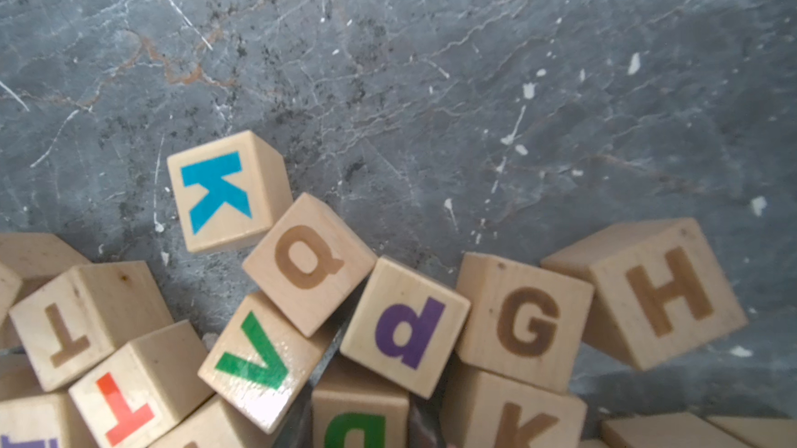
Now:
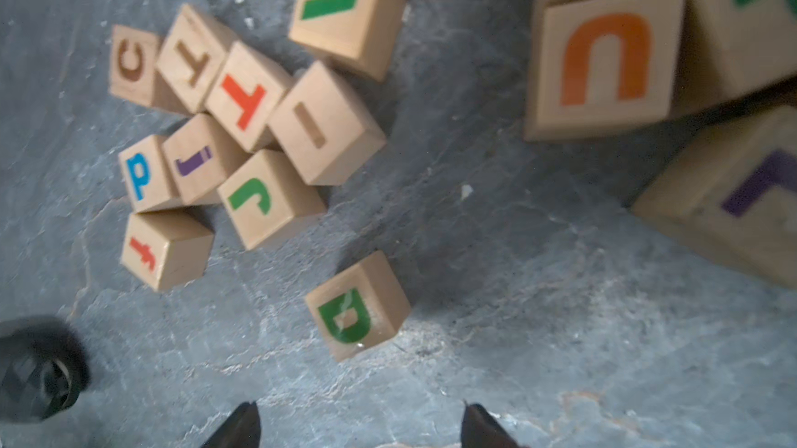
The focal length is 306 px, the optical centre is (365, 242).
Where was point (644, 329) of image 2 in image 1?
out of view
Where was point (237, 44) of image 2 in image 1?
[129, 347]
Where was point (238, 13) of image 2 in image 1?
[154, 241]
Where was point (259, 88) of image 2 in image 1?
[146, 408]
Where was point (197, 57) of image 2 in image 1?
[73, 336]
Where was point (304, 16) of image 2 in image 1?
[218, 366]
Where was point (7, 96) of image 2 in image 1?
out of view
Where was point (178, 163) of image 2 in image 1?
[5, 441]
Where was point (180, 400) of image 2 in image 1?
out of view
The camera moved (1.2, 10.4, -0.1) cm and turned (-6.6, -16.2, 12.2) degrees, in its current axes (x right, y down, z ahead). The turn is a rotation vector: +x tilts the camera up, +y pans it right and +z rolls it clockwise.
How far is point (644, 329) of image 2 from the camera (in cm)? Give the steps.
Same point in image 1: out of view, so can't triangulate
Depth by eye ≈ 11.0 cm
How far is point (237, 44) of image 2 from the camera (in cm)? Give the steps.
Same point in image 1: (129, 347)
Lens distortion: small, but non-square pixels can throw off triangulation
Depth by eye ≈ 12.0 cm
